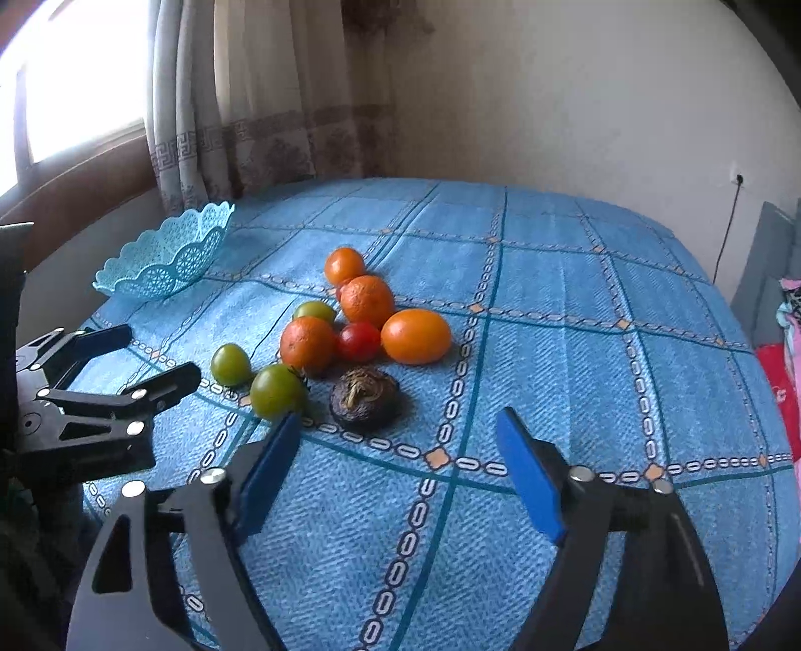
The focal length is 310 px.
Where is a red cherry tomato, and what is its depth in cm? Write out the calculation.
Position in the image: (360, 340)
Edge pixels: (338, 342), (380, 342)
Size in the image = 380 − 338 = 42 px
Real size ≈ 2.7 cm
Depth = focal length × real size / size in the image = 310 × 2.7 / 42 = 19.9 cm
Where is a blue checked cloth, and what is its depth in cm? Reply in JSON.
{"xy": [585, 319], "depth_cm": 21.3}
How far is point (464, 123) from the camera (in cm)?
94.9
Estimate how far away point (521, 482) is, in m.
0.084
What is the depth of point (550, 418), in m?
0.157
